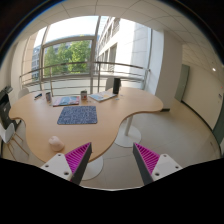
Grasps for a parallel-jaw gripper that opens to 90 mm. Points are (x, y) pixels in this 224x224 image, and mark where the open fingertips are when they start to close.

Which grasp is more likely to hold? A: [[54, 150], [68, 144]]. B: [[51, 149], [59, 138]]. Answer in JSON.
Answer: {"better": "B", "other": "slips"}

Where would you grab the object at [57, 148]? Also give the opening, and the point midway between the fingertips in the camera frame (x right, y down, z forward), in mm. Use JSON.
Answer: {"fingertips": [[50, 147], [62, 140]], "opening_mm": 90, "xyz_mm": [-302, 178, 379]}

